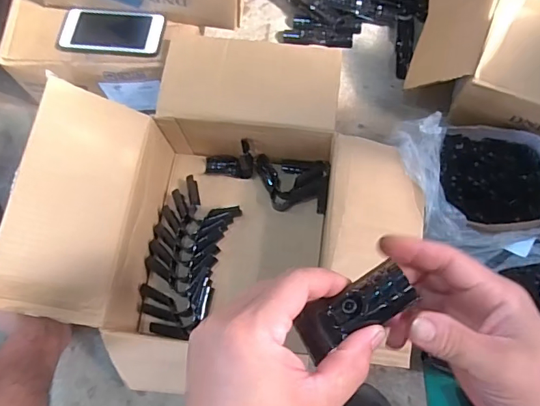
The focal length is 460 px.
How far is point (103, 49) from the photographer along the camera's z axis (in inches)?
29.55

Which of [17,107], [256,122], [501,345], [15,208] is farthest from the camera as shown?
[17,107]

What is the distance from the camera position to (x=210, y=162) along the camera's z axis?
0.776 m

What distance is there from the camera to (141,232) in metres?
0.699

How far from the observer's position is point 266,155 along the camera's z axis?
2.444 ft

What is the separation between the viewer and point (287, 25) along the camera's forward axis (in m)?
0.895

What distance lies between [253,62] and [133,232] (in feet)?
1.019

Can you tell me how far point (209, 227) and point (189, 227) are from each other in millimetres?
40

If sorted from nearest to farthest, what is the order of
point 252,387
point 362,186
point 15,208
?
1. point 252,387
2. point 15,208
3. point 362,186

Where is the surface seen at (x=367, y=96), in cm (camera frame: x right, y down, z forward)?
(17.9, -19.5, 83.1)

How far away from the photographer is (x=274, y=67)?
2.302ft

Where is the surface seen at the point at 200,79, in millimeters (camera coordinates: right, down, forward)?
(-105, -187, 706)

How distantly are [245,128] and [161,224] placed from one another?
0.668ft

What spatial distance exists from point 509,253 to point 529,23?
332 mm

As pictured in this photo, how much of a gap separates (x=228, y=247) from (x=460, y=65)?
45.8cm

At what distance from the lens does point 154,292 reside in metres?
0.712

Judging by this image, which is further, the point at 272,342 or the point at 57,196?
the point at 57,196

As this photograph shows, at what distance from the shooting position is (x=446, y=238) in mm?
627

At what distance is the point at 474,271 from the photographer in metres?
0.301

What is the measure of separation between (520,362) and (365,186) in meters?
0.381

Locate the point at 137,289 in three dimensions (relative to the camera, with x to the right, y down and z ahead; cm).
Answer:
(-19.9, 13.0, 69.5)

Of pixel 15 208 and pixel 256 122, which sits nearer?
pixel 15 208
